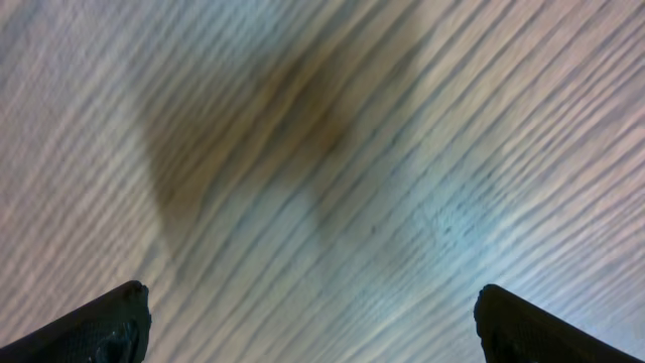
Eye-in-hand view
Tell me if point column 427, row 107 is beyond 20 cm from the camera. (yes/no)
no
how far behind point column 491, row 62, depth-wise, is point column 422, row 277? Measure in centimetres.
3.4 cm
Please report the distance between the lens and point column 296, row 316. Measure in centimetres.
17.2 cm
Which has more distance from the camera: point column 514, row 205 or point column 424, row 342?
point column 424, row 342
Estimate depth: point column 588, row 231. Measure in centimetres.
16.4 cm
distance point column 424, row 342 and point column 296, row 316
Measure in centimetres.
7.5 cm
